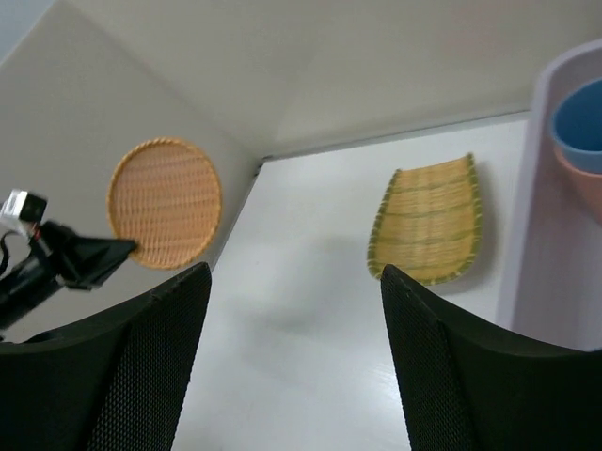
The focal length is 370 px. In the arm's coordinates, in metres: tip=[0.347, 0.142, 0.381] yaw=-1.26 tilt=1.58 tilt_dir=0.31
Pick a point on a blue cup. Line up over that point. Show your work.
Blue cup: at (578, 116)
Spot straight below the gripper: (531, 427)
Gap right in the image ≈ 0.155 m
Gap up in the image ≈ 0.216 m
Image right, in the arm's axes = (cos(yaw), sin(yaw)) = (cos(-1.26), sin(-1.26)) = (0.306, -0.952)
Image up, in the arm's axes = (-sin(yaw), cos(yaw)) = (0.952, 0.306)
Move = gap right × image right + gap up × image up = 0.155 × (0.306, -0.952) + 0.216 × (0.952, 0.306) = (0.253, -0.081) m
Goal = tip + move = (0.347, 0.142) + (0.253, -0.081) = (0.600, 0.061) m
Distance to move = √(0.253² + (-0.081)²) = 0.266 m
Lined up to begin with (within 0.02 m)? 0.266 ≥ 0.02, so no
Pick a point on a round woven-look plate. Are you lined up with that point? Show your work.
Round woven-look plate: at (164, 197)
Spot straight below the gripper: (531, 427)
Gap right in the image ≈ -0.300 m
Gap up in the image ≈ 0.267 m
Image right, in the arm's axes = (cos(yaw), sin(yaw)) = (cos(-1.26), sin(-1.26)) = (0.306, -0.952)
Image up, in the arm's axes = (-sin(yaw), cos(yaw)) = (0.952, 0.306)
Move = gap right × image right + gap up × image up = -0.300 × (0.306, -0.952) + 0.267 × (0.952, 0.306) = (0.162, 0.367) m
Goal = tip + move = (0.347, 0.142) + (0.162, 0.367) = (0.509, 0.509) m
Distance to move = √(0.162² + 0.367²) = 0.401 m
Lined up (within 0.02 m)? 0.401 ≥ 0.02, so no
